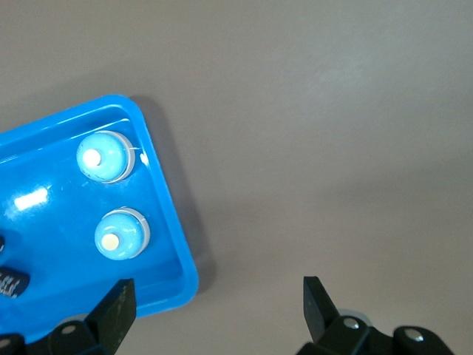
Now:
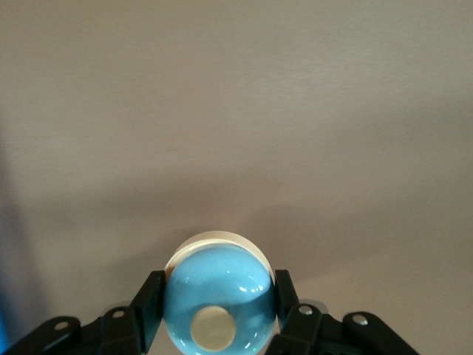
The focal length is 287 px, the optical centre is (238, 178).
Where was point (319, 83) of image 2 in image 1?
[371, 66]
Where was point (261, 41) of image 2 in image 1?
[330, 46]
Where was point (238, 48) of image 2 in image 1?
[316, 53]
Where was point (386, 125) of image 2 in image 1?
[419, 87]
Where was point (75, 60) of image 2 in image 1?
[217, 75]
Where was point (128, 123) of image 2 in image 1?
[252, 109]
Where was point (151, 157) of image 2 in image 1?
[269, 128]
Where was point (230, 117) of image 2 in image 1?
[316, 97]
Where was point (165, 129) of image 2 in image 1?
[276, 109]
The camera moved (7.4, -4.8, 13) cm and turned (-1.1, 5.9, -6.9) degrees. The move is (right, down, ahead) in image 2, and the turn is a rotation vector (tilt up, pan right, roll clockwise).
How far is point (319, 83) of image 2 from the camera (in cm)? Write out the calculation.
Match in image 1: (371, 66)
Lens distortion: small
Without the rotation = (371, 66) rotated by (1.1, -5.9, 6.9) degrees = (350, 79)
Parallax in x = 350 - 319 = 31 px
Pixels from centre = 350 - 238 = 112 px
Depth = (focal length · move right - pixels from centre · move ahead) / parallax = (287 · 7.4 - 112 · 13) / 31 = (2123.8 - 1456) / 31 = 667.8 / 31 = 21.5 cm
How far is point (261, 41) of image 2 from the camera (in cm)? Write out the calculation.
Match in image 1: (330, 46)
Lens distortion: small
Without the rotation = (330, 46) rotated by (1.1, -5.9, 6.9) degrees = (314, 53)
Parallax in x = 314 - 261 = 53 px
Pixels from centre = 314 - 238 = 76 px
Depth = (focal length · move right - pixels from centre · move ahead) / parallax = (287 · 7.4 - 76 · 13) / 53 = (2123.8 - 988) / 53 = 1135.8 / 53 = 21.4 cm
